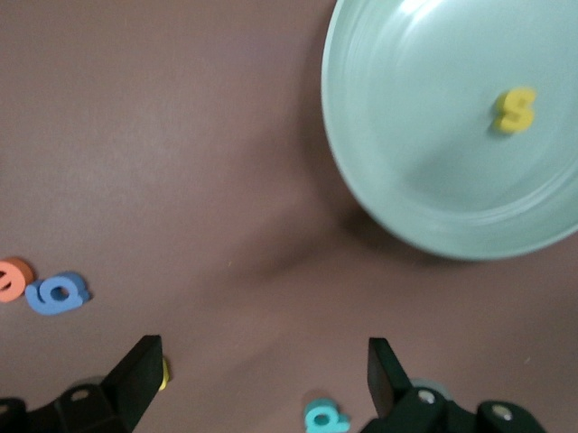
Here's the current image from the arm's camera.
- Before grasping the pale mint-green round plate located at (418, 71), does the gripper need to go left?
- no
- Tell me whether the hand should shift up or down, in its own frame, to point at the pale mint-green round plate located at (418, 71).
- up
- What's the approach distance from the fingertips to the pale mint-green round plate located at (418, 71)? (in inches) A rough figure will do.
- about 2in
